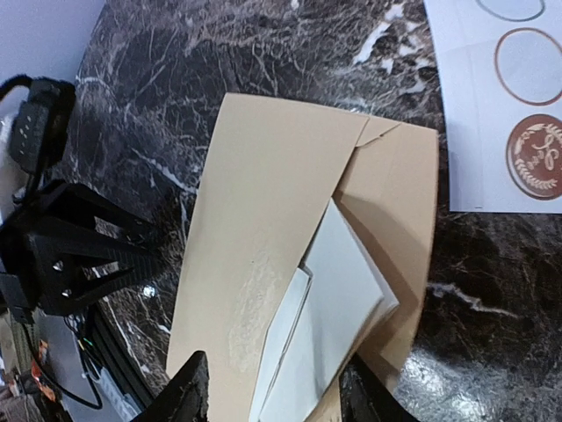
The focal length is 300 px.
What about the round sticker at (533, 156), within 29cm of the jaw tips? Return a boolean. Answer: True
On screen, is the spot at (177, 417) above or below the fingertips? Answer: Below
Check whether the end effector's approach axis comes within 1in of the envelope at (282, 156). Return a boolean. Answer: False
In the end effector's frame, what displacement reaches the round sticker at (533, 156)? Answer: Right by 9.8cm, up by 7.0cm and forward by 2.2cm
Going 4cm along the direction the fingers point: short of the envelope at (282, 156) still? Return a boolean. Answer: True
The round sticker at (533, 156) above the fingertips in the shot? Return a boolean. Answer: True
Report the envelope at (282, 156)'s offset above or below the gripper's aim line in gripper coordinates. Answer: Up by 4.9cm
